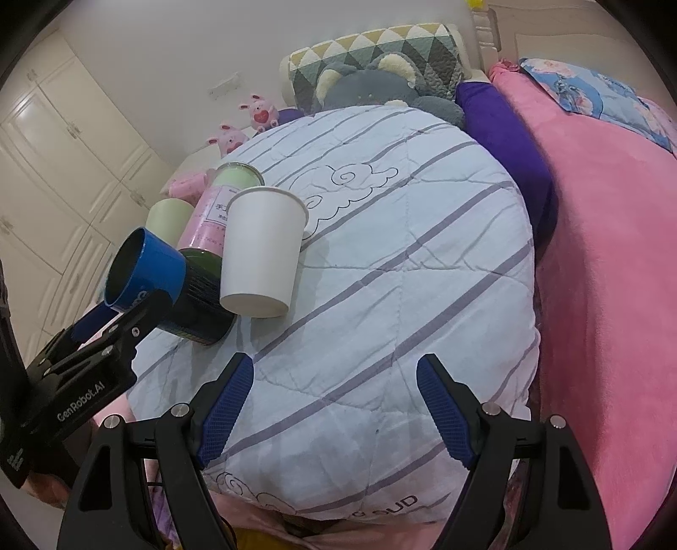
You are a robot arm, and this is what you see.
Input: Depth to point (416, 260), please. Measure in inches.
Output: Estimated at 7.1 in.
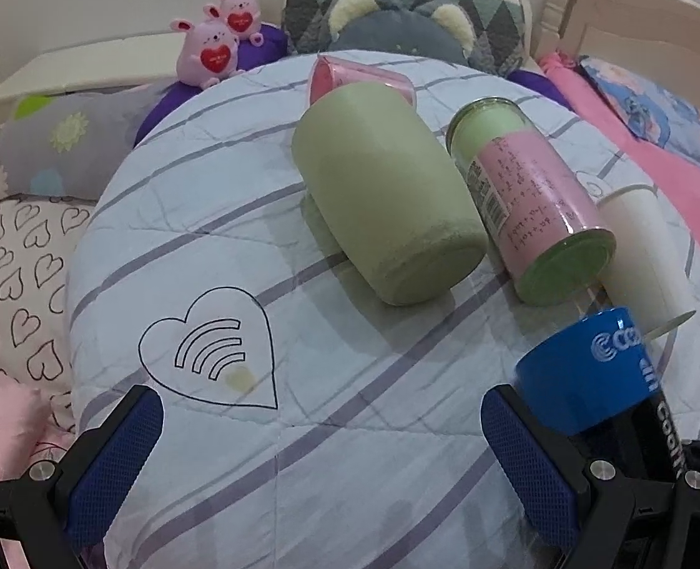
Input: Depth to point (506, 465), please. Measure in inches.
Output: Estimated at 3.7 in.
